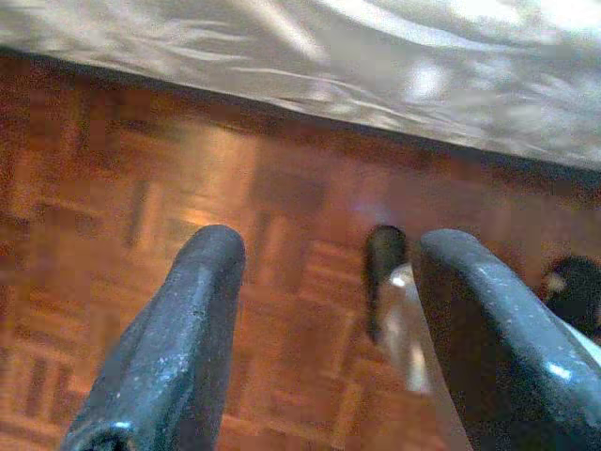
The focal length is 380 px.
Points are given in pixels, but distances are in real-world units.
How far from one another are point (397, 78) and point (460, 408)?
26.0cm

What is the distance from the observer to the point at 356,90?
0.313m

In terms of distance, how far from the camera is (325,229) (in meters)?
0.679

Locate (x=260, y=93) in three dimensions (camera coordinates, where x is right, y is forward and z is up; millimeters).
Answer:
(-35, 348, 120)

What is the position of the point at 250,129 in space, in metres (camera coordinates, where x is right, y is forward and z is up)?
(-0.088, 0.678, 0.170)

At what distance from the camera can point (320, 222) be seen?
67.9cm

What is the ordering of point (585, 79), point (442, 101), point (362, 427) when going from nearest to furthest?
1. point (585, 79)
2. point (442, 101)
3. point (362, 427)

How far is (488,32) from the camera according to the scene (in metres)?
0.237

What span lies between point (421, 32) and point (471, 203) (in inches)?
17.84

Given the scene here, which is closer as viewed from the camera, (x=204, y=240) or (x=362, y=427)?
(x=204, y=240)

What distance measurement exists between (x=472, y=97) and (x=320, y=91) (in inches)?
4.85

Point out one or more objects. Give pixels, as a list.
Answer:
- parquet floor [122,188]

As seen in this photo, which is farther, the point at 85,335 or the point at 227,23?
the point at 85,335

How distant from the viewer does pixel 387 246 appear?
2.026 ft

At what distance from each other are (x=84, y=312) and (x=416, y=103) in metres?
0.744

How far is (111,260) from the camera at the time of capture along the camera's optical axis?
2.421ft

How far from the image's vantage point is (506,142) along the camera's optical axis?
347 mm

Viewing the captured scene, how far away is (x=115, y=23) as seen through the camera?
30.7 cm
